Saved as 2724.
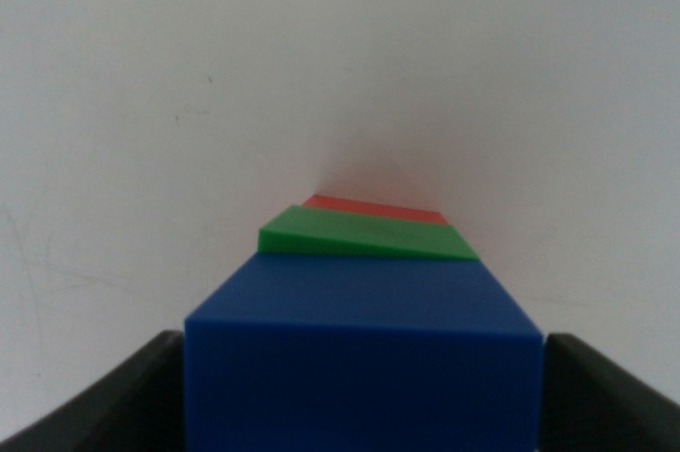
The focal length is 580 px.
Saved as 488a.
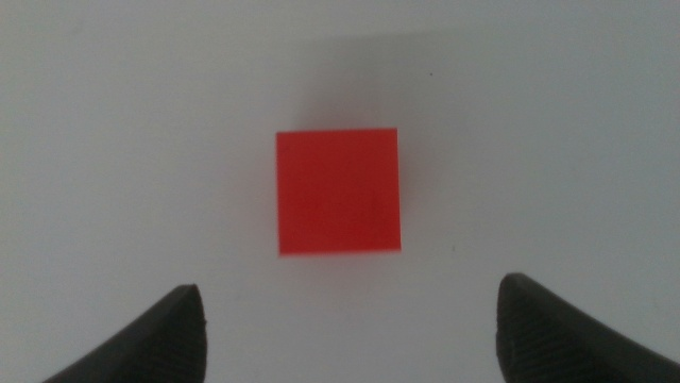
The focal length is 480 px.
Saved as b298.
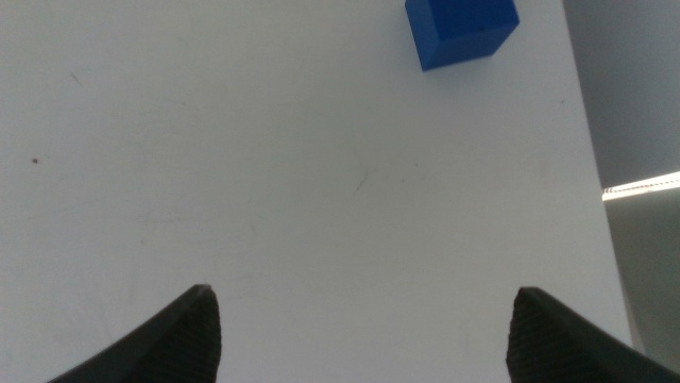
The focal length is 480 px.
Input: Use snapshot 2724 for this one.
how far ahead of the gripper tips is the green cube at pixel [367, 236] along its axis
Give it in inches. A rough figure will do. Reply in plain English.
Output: 2 inches ahead.
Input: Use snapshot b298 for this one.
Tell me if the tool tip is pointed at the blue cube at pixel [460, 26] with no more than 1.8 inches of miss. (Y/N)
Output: N
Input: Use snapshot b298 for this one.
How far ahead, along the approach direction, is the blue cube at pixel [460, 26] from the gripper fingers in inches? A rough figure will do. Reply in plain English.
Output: About 8 inches.
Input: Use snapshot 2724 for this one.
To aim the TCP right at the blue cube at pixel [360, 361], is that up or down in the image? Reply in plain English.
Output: Up, in its own frame.
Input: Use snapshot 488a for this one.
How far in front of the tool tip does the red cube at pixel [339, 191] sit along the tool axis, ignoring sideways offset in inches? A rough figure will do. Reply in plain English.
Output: 3 inches more.
